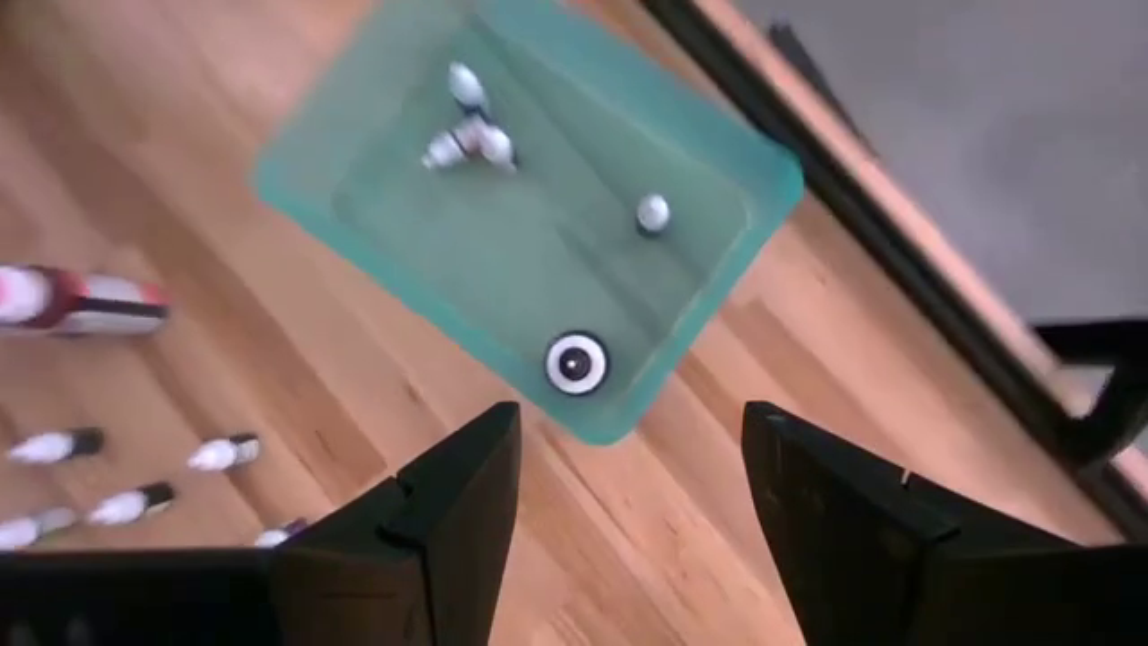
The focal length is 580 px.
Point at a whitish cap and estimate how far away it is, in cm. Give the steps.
Pixel: (26, 289)
Edges: (25, 270), (25, 320)
Span in the image = 320 - 270 = 50 px
Physical span: about 2.6 cm
Distance from the camera = focal length * physical span / span in the image = 580 * 2.6 / 50 = 30.2 cm
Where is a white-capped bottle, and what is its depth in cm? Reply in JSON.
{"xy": [146, 501], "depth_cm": 35.1}
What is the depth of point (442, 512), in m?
0.065
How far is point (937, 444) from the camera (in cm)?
35.6
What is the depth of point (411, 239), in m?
0.381
